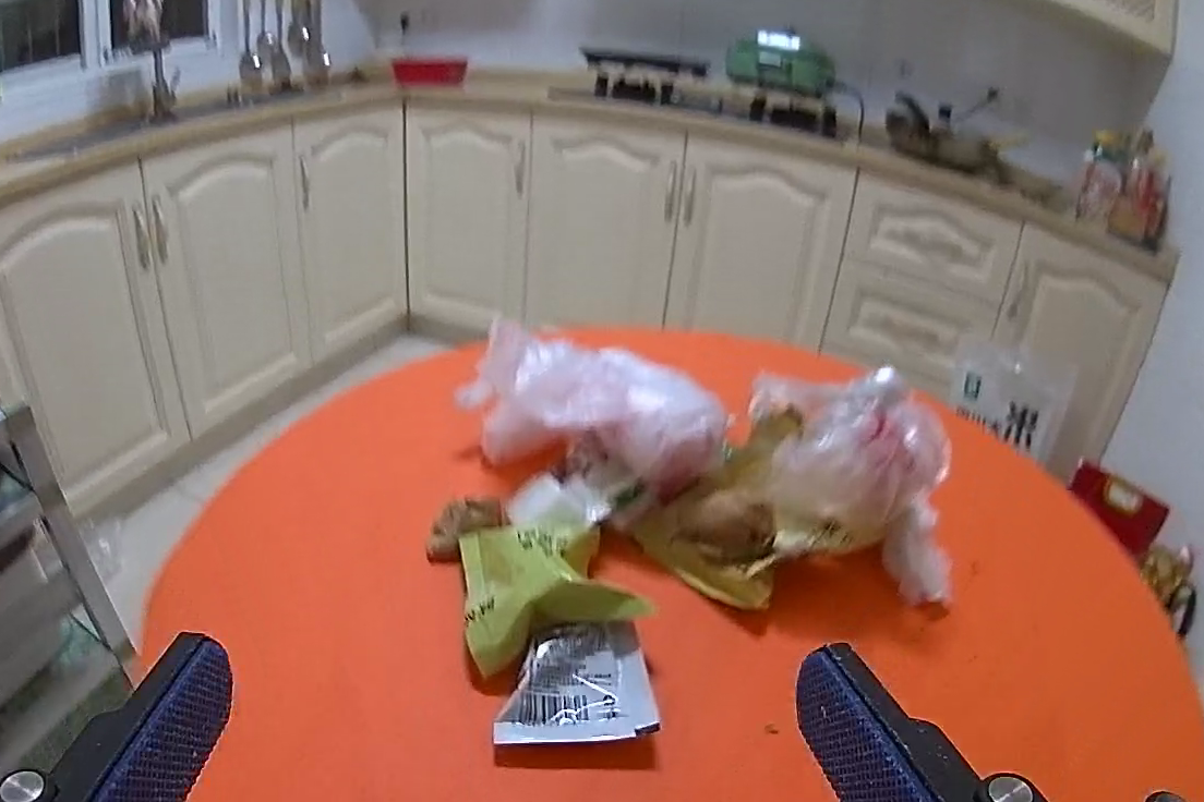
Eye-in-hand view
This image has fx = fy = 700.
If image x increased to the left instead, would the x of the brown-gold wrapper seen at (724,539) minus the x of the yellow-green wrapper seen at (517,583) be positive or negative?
Negative.
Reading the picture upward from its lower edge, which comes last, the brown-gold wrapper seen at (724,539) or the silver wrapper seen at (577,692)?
The brown-gold wrapper.
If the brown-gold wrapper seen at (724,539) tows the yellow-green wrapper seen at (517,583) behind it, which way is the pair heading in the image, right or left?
Right.
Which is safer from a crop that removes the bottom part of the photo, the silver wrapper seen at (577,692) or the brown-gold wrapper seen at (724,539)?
The brown-gold wrapper.
